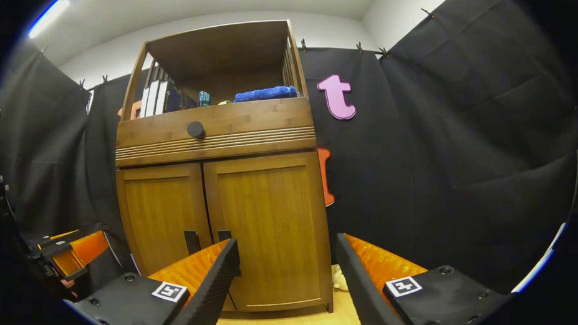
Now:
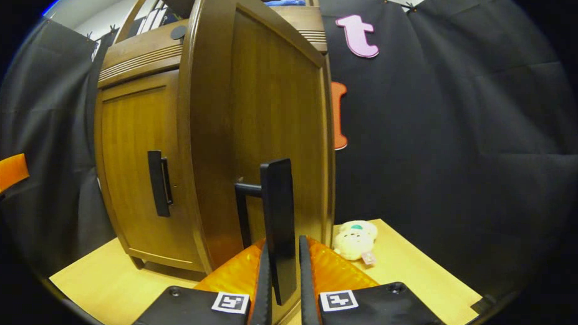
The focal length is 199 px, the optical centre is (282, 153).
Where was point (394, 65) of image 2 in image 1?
[370, 122]
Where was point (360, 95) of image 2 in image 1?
[342, 156]
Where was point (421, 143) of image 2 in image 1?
[399, 188]
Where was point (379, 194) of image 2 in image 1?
[367, 237]
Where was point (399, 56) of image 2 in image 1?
[374, 111]
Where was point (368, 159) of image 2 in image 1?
[354, 209]
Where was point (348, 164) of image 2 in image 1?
[337, 218]
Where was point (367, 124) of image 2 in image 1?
[350, 180]
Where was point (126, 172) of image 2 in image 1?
[159, 241]
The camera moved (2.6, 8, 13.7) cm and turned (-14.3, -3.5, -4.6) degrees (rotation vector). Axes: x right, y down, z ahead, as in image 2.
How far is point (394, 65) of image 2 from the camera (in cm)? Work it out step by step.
Match in image 1: (370, 122)
Lens distortion: too large to triangulate
Estimated depth: about 69.7 cm
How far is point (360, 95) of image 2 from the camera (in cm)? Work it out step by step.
Match in image 1: (342, 156)
Lens distortion: too large to triangulate
Estimated depth: about 72.4 cm
